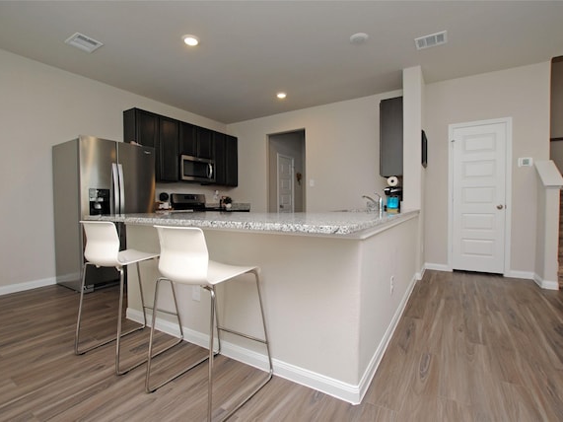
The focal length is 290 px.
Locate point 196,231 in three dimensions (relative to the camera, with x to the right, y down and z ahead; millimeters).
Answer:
(-385, 92, 1323)

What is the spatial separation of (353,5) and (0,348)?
3.63m

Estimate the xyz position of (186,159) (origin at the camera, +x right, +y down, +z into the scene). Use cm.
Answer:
(-155, -84, 476)

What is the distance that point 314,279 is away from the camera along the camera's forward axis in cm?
157

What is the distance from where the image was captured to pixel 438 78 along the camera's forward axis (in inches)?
154

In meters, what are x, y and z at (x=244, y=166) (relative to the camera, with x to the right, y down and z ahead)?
(-0.75, -0.90, 5.84)

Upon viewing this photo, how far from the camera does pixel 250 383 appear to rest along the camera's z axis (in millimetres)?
1608

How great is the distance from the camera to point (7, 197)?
10.2 feet

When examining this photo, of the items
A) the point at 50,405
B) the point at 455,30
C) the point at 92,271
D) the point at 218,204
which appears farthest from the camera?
the point at 218,204

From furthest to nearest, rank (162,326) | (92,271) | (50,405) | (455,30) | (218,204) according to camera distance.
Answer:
(218,204) → (92,271) → (455,30) → (162,326) → (50,405)

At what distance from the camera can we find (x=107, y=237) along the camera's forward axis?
1840 millimetres

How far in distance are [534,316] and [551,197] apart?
5.07 ft

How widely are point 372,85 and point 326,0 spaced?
1.97 meters

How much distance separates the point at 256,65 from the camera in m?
3.43

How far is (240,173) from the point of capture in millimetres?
5892

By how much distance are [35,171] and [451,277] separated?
5.19 metres

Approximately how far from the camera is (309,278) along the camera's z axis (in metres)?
1.59

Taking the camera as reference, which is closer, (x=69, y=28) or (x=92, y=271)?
(x=69, y=28)

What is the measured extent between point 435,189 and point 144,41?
13.1ft

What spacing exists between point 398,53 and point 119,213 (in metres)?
3.65

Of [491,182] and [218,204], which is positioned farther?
[218,204]

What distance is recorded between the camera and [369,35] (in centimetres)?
281

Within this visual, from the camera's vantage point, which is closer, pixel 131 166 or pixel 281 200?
pixel 131 166
